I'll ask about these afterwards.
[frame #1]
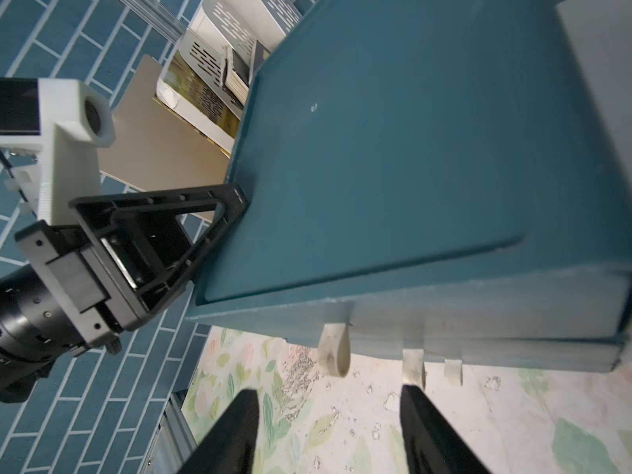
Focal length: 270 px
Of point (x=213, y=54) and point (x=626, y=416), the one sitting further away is point (x=213, y=54).
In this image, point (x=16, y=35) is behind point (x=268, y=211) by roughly 32.9 cm.
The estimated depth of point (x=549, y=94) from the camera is 6.0 cm.
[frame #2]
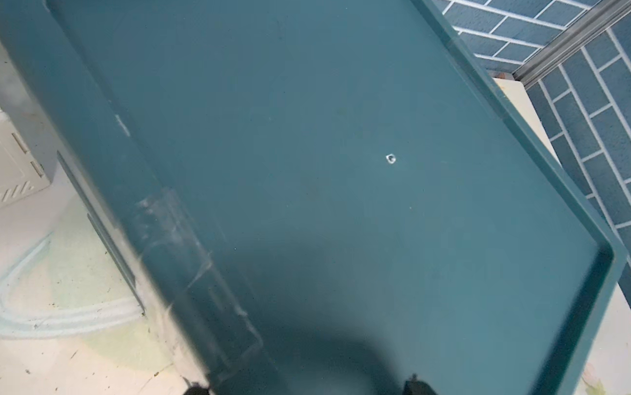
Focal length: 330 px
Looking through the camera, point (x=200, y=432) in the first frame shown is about 50.6 cm away.
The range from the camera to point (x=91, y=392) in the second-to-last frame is 55.8 cm.
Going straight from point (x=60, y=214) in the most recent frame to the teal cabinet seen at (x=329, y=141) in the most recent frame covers 26.9 cm.
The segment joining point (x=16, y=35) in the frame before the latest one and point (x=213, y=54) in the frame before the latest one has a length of 31.6 cm.
